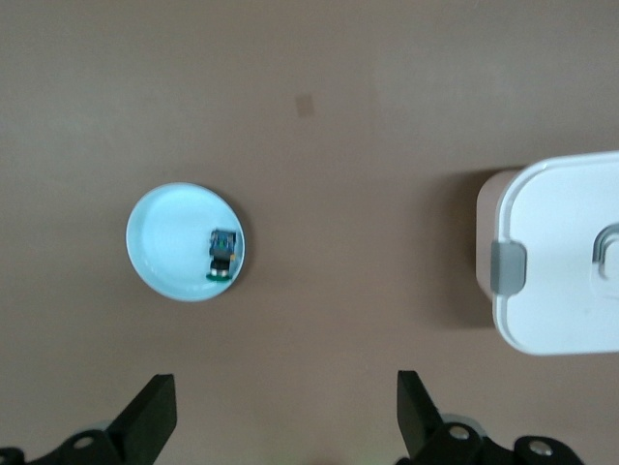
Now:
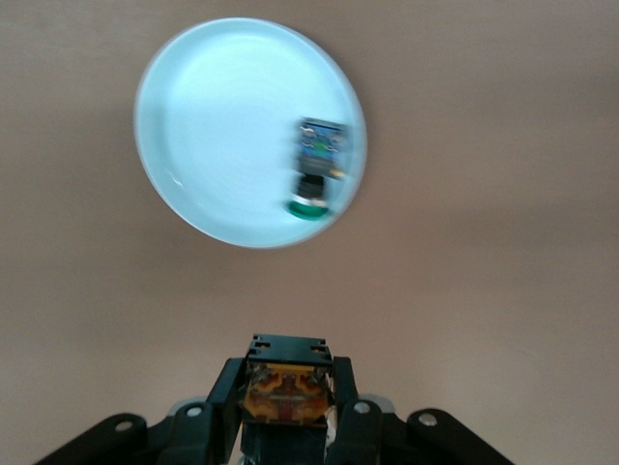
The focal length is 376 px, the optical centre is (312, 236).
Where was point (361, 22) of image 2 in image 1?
[241, 184]
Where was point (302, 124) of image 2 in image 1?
[214, 232]
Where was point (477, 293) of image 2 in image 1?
[325, 327]
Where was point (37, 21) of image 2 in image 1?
[82, 184]
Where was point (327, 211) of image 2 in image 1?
[229, 278]
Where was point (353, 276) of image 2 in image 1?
[250, 318]
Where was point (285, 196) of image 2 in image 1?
[207, 270]
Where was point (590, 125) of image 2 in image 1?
[362, 231]
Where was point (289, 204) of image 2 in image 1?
[209, 275]
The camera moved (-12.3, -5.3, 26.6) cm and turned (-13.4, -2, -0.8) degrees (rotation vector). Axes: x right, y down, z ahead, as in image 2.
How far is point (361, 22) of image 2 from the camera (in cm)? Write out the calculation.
Match in image 1: (241, 184)
Lens distortion: small
Corrected for the turn = (241, 184) rotated by (13.4, 2, 0.8) degrees = (252, 89)
Parallax in x = 252 - 361 = -109 px
Pixels from centre = 252 - 312 = -60 px
Depth = (focal length · move right - pixels from centre · move ahead) / parallax = (376 · (-12.3) - (-60) · 26.6) / (-109) = (-4624.8 - (-1596)) / (-109) = -3028.8 / (-109) = 27.8 cm
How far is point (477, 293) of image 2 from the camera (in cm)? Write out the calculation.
Match in image 1: (325, 327)
Lens distortion: small
Corrected for the turn = (325, 327) rotated by (13.4, 2, 0.8) degrees = (337, 238)
Parallax in x = 337 - 477 = -140 px
Pixels from centre = 337 - 312 = 25 px
Depth = (focal length · move right - pixels from centre · move ahead) / parallax = (376 · (-12.3) - 25 · 26.6) / (-140) = (-4624.8 - 665) / (-140) = -5289.8 / (-140) = 37.8 cm
